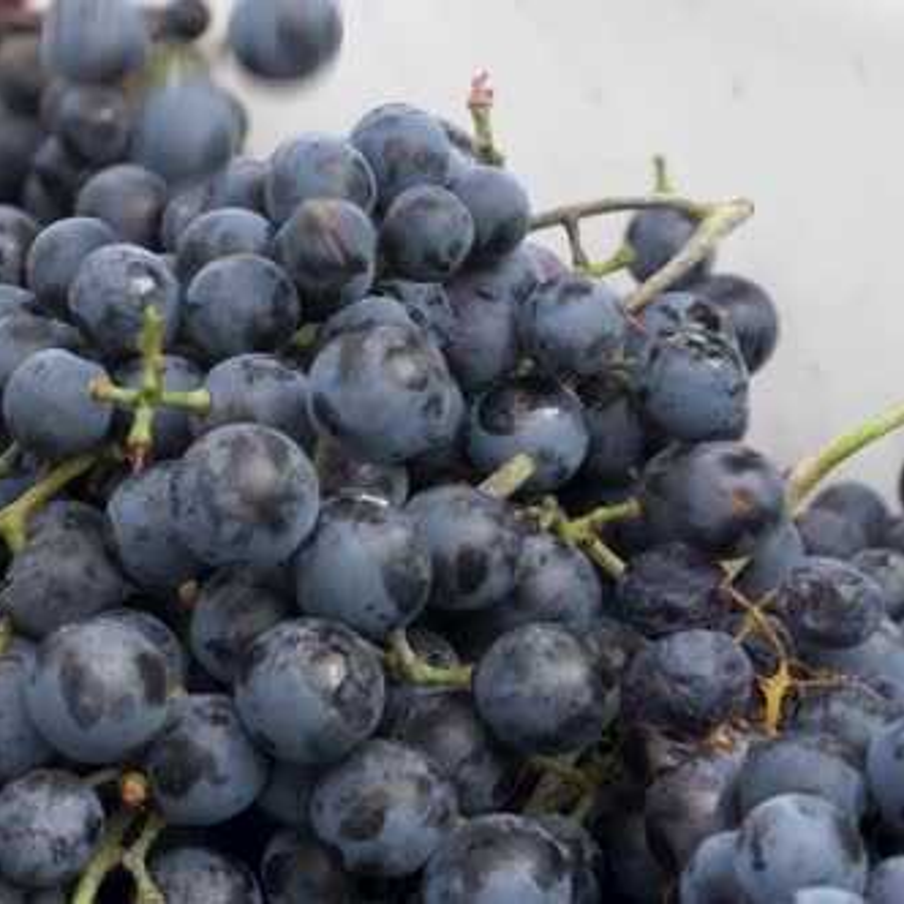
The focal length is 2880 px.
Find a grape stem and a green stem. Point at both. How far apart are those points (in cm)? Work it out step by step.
Grape stem: at (682, 260), depth: about 31.0 cm
Green stem: at (17, 510), depth: about 27.6 cm
Difference across the image: about 7.3 cm
Depth difference = 31.0 - 27.6 = 3.4 cm
Distance = sqrt(difference across the image^2 + depth difference^2) = sqrt(7.3^2 + 3.4^2) = 8.1 cm
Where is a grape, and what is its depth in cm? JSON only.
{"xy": [309, 690], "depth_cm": 25.3}
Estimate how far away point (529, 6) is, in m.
0.389
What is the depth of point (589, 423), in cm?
29.0
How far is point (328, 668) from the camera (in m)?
0.255
